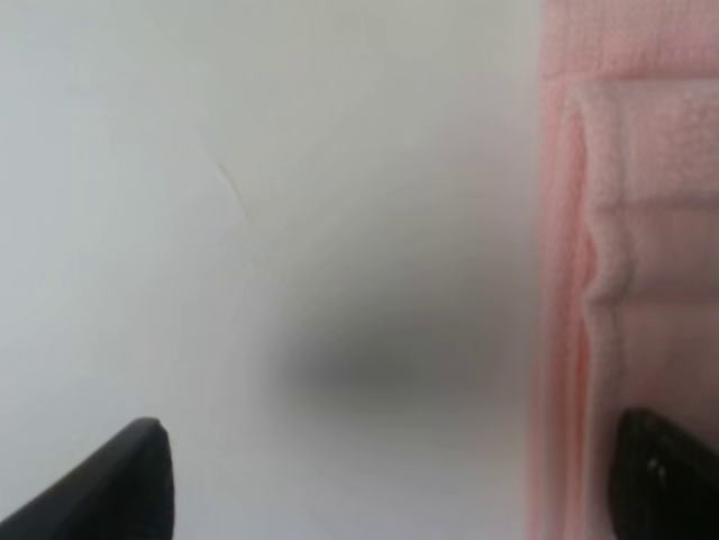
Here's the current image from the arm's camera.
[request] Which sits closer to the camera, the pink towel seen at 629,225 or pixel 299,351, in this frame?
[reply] the pink towel seen at 629,225
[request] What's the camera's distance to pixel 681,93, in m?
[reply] ~0.110 metres
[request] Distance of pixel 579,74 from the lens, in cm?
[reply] ~12.2 centimetres
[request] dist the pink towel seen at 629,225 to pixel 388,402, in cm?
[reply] ~6.1 centimetres
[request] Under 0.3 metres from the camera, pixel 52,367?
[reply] yes
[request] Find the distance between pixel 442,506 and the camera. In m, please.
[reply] ~0.151 metres
